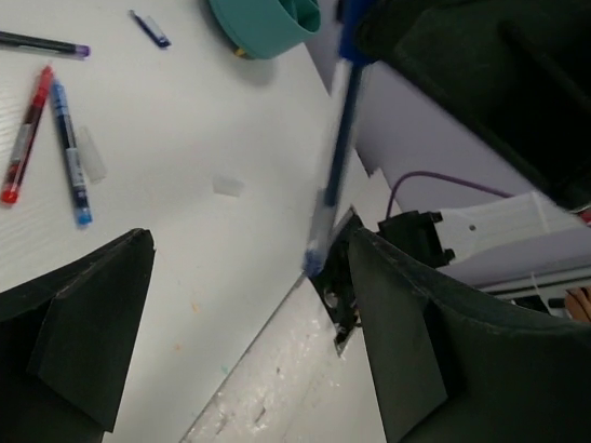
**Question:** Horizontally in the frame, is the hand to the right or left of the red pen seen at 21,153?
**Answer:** right

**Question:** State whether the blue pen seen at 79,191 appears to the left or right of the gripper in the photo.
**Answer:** left

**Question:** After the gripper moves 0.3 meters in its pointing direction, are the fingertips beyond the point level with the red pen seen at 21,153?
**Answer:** yes

